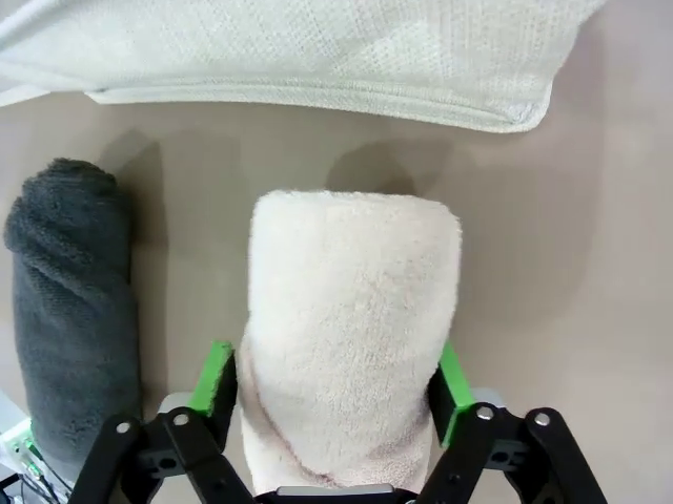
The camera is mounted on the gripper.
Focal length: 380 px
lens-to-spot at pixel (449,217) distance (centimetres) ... 11.0
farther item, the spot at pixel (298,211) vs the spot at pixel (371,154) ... spot at pixel (371,154)
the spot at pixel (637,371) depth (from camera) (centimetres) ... 14.7
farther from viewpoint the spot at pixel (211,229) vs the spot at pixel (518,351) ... spot at pixel (211,229)
